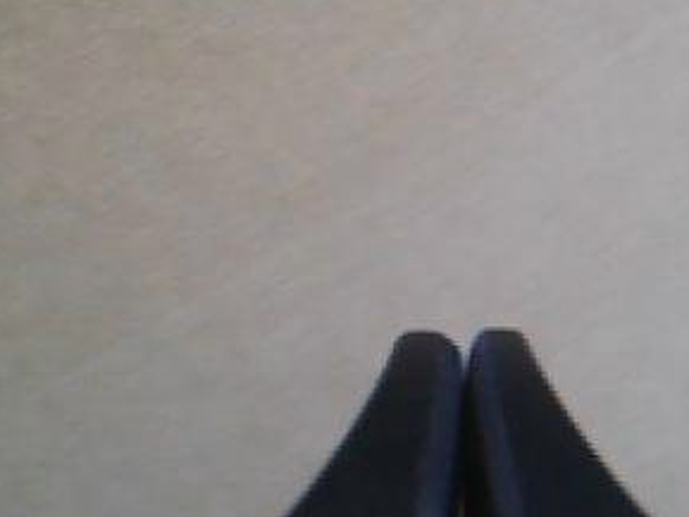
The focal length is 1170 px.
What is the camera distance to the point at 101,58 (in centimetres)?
29.4

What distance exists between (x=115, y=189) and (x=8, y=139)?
30mm

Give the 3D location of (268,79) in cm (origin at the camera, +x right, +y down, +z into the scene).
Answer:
(-1.9, -4.4, 28.7)

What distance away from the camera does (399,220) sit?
0.881ft

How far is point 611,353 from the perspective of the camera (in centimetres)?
25.2

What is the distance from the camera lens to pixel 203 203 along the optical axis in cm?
27.5

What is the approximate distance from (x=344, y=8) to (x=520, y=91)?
5.1cm

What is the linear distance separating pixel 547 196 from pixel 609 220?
0.049 ft

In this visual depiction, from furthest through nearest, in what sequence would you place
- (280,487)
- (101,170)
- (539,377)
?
(101,170)
(280,487)
(539,377)

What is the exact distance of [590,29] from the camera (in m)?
0.28

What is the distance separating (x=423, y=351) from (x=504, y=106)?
0.17m

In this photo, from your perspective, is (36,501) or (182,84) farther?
(182,84)

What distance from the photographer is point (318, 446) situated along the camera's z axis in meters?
0.25

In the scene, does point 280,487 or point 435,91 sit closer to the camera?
point 280,487

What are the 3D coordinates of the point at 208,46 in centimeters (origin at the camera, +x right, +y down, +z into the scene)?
(-3.4, -5.3, 29.2)

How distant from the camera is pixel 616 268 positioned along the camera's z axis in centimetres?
26.0

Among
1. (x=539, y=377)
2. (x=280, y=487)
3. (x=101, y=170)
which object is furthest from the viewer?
(x=101, y=170)

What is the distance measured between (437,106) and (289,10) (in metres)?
0.05

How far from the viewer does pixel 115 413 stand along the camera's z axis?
0.843ft

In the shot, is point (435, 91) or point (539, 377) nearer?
point (539, 377)

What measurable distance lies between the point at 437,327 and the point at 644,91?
0.08 m

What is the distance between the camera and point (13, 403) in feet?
0.85

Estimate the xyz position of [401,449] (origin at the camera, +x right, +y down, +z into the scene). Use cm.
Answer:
(0.5, 1.5, 9.6)
